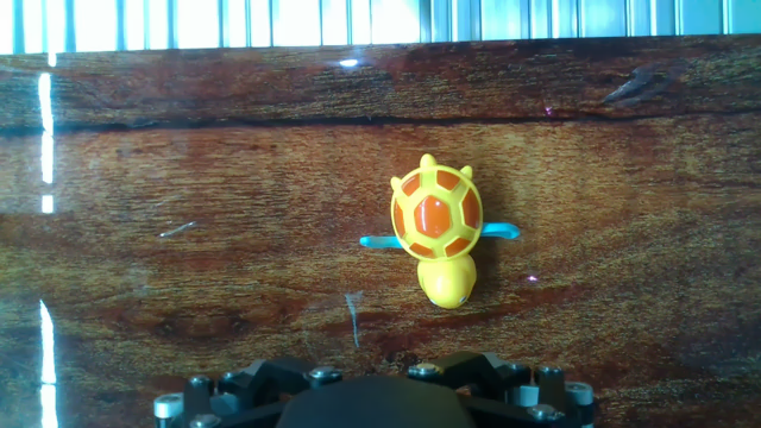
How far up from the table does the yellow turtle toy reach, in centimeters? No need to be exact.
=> 5
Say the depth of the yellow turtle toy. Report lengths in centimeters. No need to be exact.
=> 37
